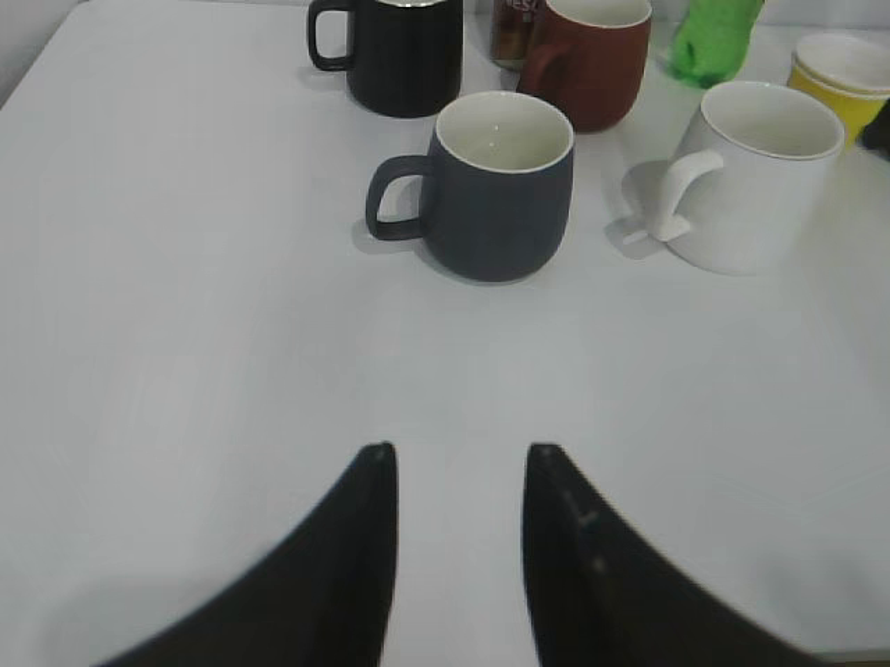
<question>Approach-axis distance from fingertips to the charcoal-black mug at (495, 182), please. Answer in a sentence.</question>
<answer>In the pointing direction, the distance still to close between the jaws and the charcoal-black mug at (495, 182) is 25.3 cm.</answer>
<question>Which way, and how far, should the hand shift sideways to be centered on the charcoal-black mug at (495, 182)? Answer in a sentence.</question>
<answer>The TCP must translate sideways to align with the charcoal-black mug at (495, 182), by 2.2 cm to the right.</answer>
